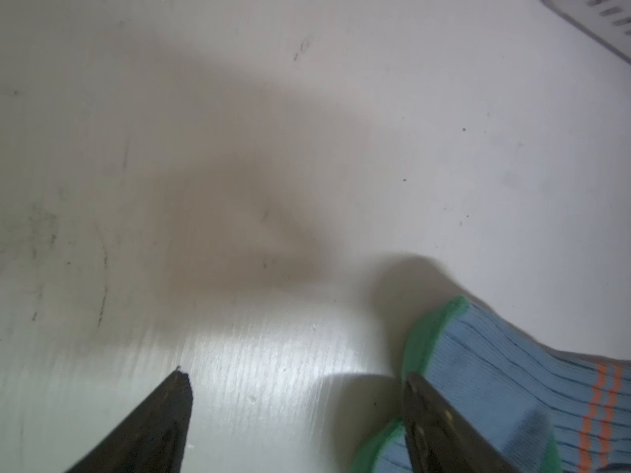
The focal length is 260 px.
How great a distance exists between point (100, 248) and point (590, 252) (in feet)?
0.920

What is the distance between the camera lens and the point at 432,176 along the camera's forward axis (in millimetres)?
143

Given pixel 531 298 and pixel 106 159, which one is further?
pixel 531 298

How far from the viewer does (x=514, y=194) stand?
16.2cm

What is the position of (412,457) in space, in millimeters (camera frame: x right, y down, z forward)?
(31, 68, 90)

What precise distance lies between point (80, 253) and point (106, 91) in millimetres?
59

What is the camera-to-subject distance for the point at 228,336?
0.389 feet

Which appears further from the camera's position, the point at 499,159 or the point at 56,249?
the point at 499,159

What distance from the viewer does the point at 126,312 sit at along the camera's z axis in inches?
4.08

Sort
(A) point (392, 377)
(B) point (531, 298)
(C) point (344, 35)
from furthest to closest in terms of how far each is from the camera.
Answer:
(B) point (531, 298) > (A) point (392, 377) > (C) point (344, 35)

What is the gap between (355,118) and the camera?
0.414 ft

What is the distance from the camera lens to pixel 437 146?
0.466 ft

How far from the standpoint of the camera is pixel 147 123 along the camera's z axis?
0.099m

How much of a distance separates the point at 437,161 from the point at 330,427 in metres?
0.143

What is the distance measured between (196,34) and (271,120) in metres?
0.041

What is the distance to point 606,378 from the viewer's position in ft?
0.673

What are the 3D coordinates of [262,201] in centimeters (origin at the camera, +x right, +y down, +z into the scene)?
(-2.4, -1.5, 11.7)
